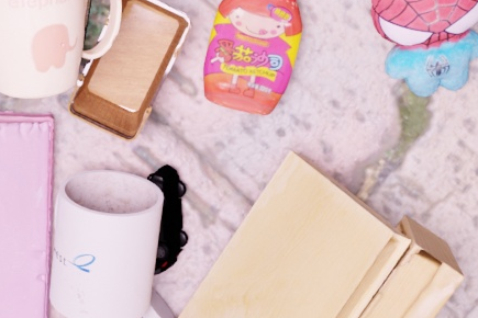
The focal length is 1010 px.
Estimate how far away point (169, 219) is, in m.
0.837
